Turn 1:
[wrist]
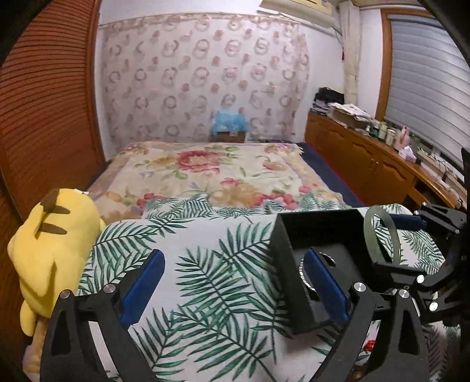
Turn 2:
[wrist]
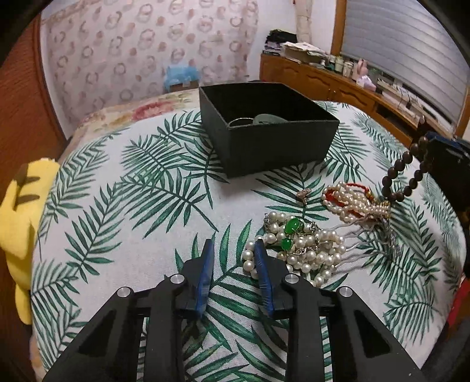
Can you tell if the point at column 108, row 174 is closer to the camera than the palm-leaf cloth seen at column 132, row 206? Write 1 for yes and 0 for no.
0

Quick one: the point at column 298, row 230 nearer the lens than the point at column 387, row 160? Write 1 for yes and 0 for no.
1

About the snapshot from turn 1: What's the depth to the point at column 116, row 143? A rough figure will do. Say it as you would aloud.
one thousand seven hundred millimetres

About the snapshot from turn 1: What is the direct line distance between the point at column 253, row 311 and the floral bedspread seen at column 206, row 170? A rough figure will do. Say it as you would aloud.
eight hundred sixty-two millimetres

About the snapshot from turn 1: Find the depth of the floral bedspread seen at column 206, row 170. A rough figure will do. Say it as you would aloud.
nine hundred sixty millimetres

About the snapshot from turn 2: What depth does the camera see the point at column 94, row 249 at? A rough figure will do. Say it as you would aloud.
one hundred nineteen millimetres

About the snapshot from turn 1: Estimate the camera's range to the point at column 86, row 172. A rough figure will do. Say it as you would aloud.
seven hundred fifty-two millimetres

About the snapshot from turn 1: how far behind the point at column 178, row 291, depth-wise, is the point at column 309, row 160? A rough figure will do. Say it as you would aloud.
one thousand six millimetres

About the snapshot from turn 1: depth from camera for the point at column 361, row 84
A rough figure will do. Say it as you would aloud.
one thousand three hundred fifty-six millimetres

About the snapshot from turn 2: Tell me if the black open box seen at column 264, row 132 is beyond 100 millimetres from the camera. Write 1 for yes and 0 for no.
1

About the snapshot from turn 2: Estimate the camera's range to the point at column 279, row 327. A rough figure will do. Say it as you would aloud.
ninety-five millimetres

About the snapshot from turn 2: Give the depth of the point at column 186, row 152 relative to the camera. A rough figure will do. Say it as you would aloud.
one hundred ninety-eight millimetres

